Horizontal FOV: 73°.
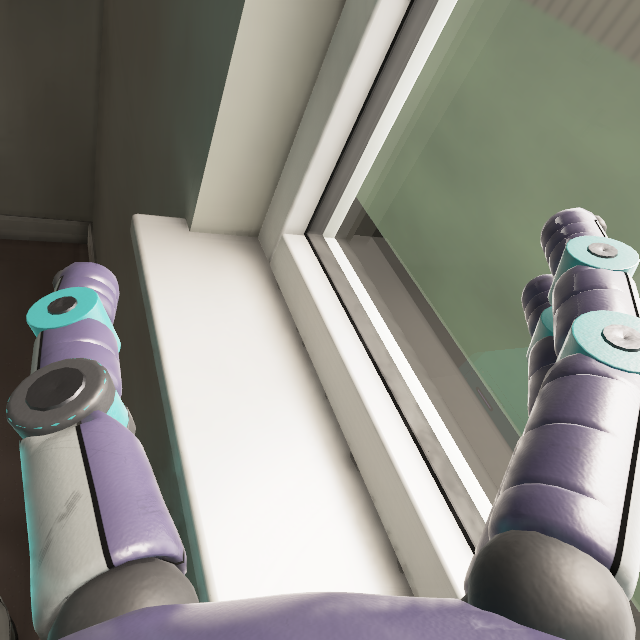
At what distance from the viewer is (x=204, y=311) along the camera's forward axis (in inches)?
17.12

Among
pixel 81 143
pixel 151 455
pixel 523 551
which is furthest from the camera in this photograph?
pixel 81 143

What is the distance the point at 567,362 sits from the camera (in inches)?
2.68

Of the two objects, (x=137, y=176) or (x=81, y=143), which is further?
(x=81, y=143)

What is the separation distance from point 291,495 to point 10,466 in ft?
3.580

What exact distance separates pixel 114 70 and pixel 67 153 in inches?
20.95

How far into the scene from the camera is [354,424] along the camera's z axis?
1.256 ft

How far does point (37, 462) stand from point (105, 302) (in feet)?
0.161

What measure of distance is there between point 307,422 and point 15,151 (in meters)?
1.490

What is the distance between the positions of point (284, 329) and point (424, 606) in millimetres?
422

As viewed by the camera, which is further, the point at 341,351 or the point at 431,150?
the point at 431,150

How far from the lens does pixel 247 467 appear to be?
34.3 cm

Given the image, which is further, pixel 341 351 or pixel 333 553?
pixel 341 351

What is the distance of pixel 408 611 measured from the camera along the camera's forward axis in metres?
0.042

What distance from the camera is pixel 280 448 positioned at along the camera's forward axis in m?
0.365

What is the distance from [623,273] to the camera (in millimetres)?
84

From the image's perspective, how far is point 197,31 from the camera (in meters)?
0.463

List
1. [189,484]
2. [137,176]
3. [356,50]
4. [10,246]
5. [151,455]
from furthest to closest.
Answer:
1. [10,246]
2. [137,176]
3. [151,455]
4. [356,50]
5. [189,484]

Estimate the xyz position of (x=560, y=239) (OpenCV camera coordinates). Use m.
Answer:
(0.055, -0.019, 0.099)

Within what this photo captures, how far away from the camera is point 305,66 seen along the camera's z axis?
41.2 centimetres

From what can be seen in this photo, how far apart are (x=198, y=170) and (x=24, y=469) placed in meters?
0.453

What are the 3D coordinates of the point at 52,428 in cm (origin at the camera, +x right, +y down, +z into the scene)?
(-4.5, 1.8, 7.3)

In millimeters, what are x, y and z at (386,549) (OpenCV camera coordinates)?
(53, 182, 342)
